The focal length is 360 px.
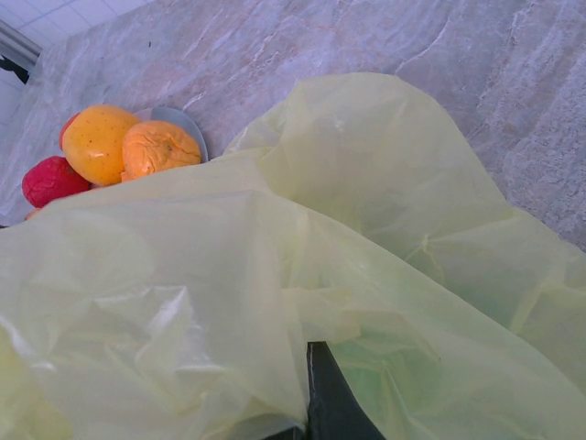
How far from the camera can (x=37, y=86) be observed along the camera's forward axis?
634 mm

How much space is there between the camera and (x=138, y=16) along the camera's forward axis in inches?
21.03

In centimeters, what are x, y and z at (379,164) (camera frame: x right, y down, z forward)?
(4.6, -3.1, 20.0)

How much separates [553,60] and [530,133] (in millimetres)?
52

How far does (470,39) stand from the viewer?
25.5 cm

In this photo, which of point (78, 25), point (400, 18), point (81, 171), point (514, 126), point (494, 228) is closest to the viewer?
point (494, 228)

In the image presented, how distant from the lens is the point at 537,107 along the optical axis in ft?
0.715

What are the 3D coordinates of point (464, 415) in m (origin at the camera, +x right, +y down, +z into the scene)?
(0.072, 0.084, 0.152)

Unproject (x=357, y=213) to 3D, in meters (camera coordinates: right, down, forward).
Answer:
(0.035, -0.004, 0.207)

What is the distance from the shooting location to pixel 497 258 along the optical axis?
0.180 meters

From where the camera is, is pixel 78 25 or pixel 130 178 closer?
pixel 130 178

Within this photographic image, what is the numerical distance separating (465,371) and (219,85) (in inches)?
13.52

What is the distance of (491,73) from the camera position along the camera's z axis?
239 mm

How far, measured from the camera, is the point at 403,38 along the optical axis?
0.933 feet

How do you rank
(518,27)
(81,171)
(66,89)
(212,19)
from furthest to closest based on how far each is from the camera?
(66,89) → (212,19) → (81,171) → (518,27)

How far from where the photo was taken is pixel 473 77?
0.801ft

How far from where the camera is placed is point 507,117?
22.4 centimetres

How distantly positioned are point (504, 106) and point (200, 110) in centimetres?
28.3

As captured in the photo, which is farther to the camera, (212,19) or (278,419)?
(212,19)

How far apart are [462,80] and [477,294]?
0.152 meters

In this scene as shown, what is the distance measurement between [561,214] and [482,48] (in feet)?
0.430

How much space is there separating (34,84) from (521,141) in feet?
2.544

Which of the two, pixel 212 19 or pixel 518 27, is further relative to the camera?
pixel 212 19
